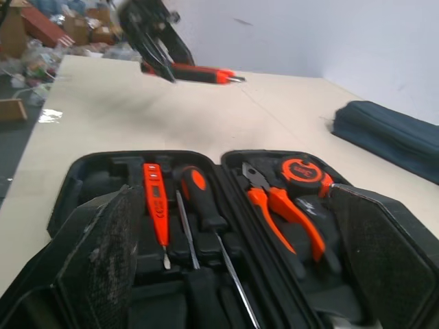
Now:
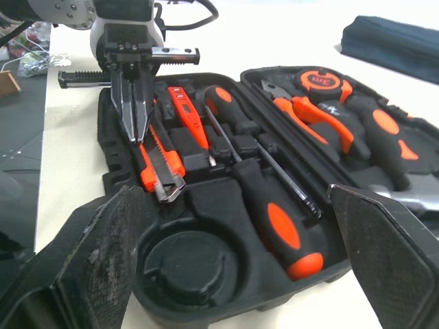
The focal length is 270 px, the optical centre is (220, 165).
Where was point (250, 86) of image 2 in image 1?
[228, 171]
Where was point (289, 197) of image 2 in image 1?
[242, 319]
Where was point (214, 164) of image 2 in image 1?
[168, 267]
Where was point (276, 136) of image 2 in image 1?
[242, 237]
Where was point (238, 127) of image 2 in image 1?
[204, 222]
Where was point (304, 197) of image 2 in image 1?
[256, 325]
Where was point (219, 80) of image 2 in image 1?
[199, 161]
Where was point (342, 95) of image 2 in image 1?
[321, 191]
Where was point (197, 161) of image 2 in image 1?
[150, 263]
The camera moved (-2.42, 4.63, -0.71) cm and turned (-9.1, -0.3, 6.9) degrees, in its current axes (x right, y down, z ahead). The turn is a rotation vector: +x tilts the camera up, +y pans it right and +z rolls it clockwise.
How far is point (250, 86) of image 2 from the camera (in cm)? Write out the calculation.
In image 1: (228, 171)
Lens distortion: small
With the camera's turn undone = (228, 171) rotated by (9.1, 0.3, -6.9) degrees = (228, 127)
Disparity in y = 127 − 86 = 41 px
Pixels from centre = 127 − 165 = -38 px
Depth = (focal length × move down − pixels from centre × move ahead) ÷ disparity = (270 × 4.63 − (-38) × (-0.71)) ÷ 41 = (1250.1 − 26.98) ÷ 41 = 1223.12 ÷ 41 = 29.8 cm
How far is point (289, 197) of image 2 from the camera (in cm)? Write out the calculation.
In image 1: (242, 319)
Lens distortion: small
With the camera's turn undone = (242, 319) rotated by (9.1, 0.3, -6.9) degrees = (256, 263)
Disparity in y = 263 − 197 = 66 px
Pixels from centre = 263 − 165 = 98 px
Depth = (focal length × move down − pixels from centre × move ahead) ÷ disparity = (270 × 4.63 − 98 × (-0.71)) ÷ 66 = (1250.1 − (-69.58)) ÷ 66 = 1319.68 ÷ 66 = 20.0 cm
